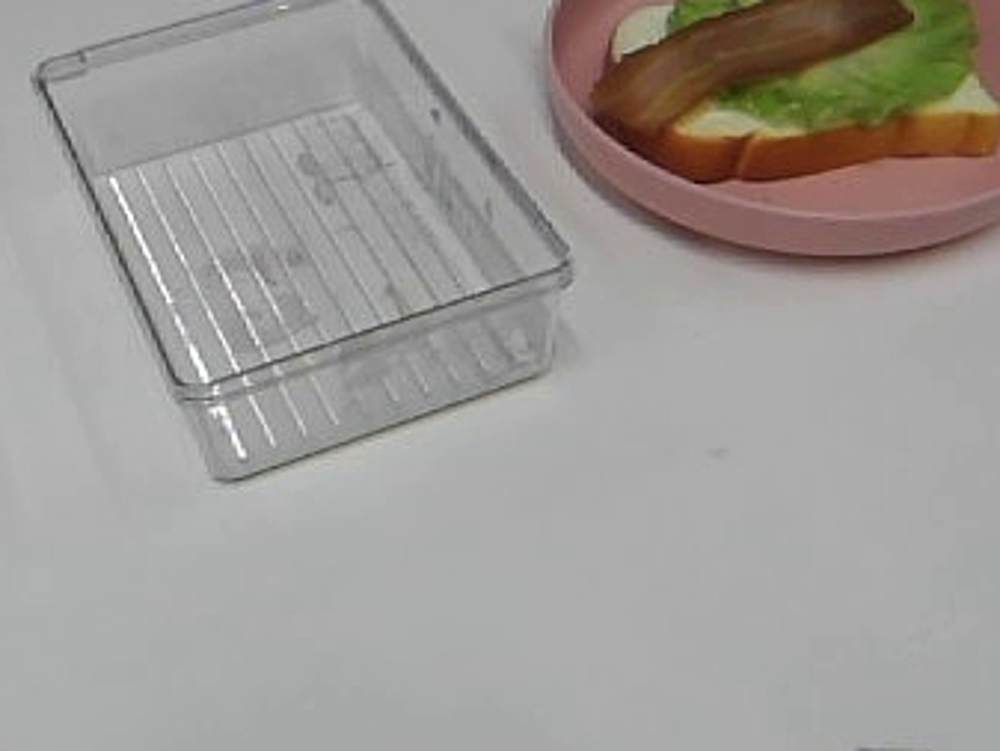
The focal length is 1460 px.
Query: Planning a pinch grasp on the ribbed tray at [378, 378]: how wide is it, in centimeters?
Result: The width across the ribbed tray at [378, 378] works out to 13.9 centimeters.
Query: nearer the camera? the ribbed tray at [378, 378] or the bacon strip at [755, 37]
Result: For the ribbed tray at [378, 378] versus the bacon strip at [755, 37], closer to the camera is the ribbed tray.
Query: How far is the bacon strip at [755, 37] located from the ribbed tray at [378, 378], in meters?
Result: The Euclidean distance from the bacon strip at [755, 37] to the ribbed tray at [378, 378] measures 0.216 meters.
